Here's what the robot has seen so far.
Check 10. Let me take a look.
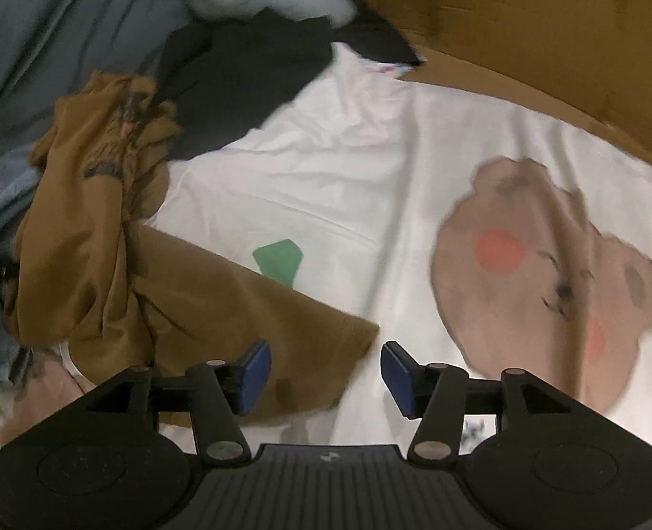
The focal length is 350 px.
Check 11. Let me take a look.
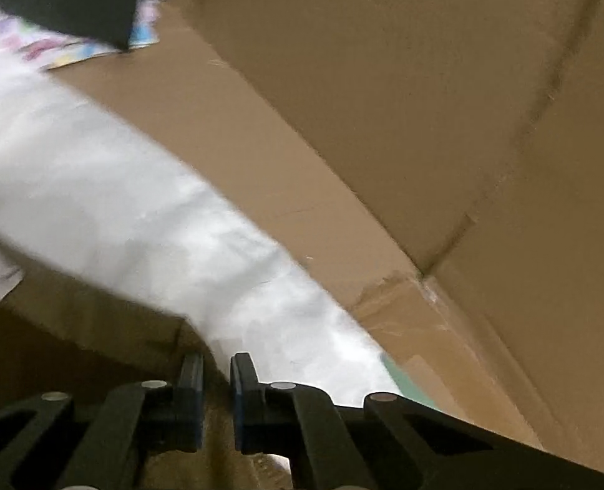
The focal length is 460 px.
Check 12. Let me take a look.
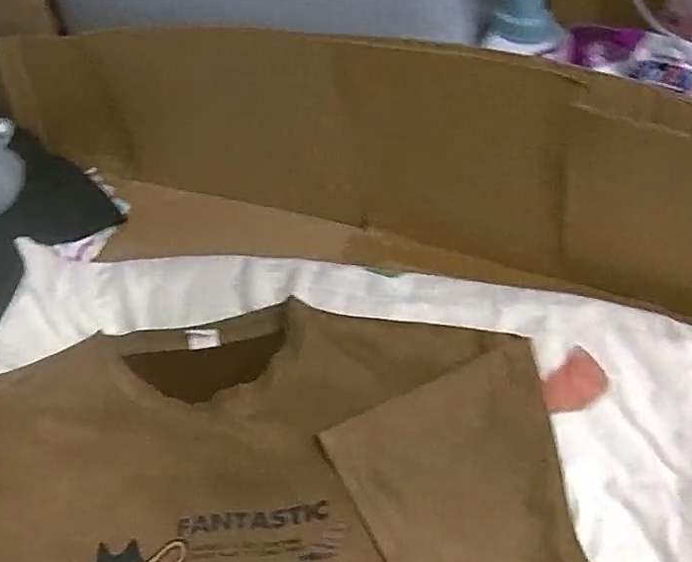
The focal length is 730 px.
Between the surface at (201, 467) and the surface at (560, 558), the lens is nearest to the surface at (560, 558).
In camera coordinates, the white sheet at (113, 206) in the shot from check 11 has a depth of 8.3 in.
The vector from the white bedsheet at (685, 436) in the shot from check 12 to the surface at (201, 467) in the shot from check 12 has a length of 16.1 in.
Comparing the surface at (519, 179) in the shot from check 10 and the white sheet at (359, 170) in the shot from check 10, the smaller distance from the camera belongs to the surface at (519, 179) in the shot from check 10.
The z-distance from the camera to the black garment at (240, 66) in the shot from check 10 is 14.8 in.
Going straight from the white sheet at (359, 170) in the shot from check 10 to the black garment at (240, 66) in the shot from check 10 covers 8.3 in.
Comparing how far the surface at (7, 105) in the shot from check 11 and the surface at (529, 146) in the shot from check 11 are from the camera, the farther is the surface at (7, 105) in the shot from check 11.
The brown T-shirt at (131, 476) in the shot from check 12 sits 22.1 in from the camera.
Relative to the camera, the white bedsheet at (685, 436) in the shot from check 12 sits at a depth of 21.9 in.
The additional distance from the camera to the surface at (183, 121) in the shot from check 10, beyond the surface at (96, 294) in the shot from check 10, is 6.2 in.
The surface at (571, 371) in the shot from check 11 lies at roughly 7.7 in from the camera.
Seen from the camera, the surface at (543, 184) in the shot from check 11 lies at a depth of 7.7 in.
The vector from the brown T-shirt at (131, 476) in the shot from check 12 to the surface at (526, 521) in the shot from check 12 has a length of 12.6 in.
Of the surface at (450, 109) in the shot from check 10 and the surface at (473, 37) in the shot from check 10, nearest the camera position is the surface at (450, 109) in the shot from check 10.
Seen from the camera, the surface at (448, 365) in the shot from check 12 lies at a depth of 24.6 in.
